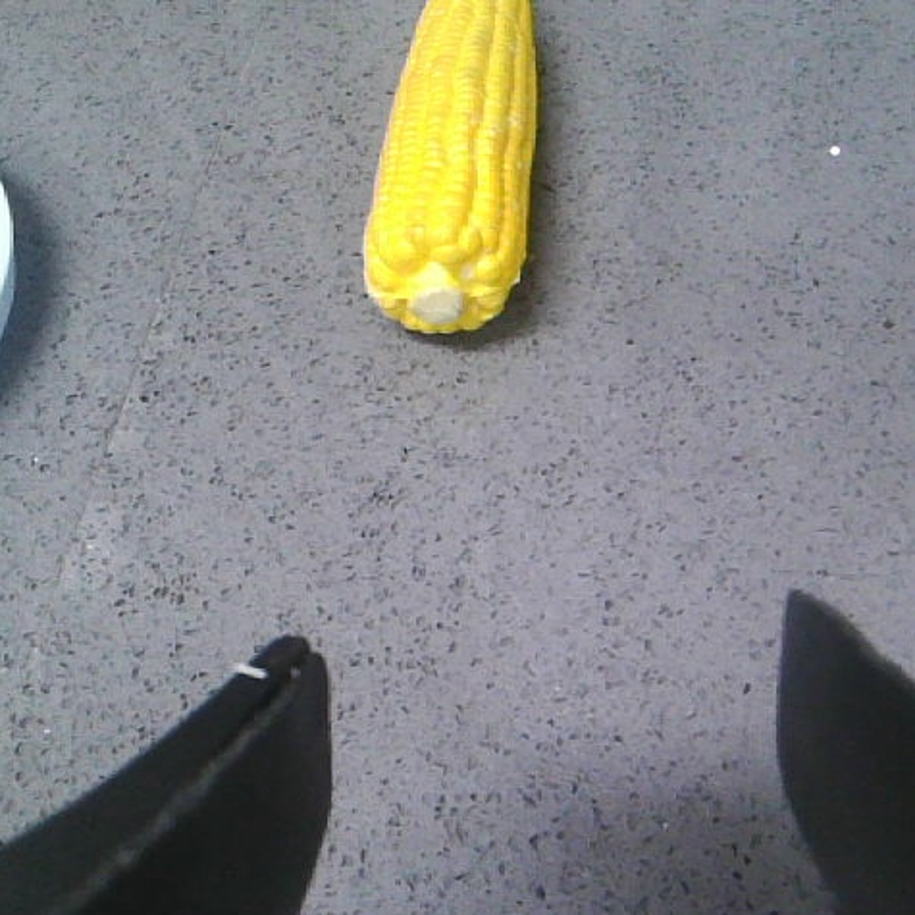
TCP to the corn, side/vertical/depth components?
Move 1.2 inches to the left, 1.5 inches up and 7.0 inches forward.
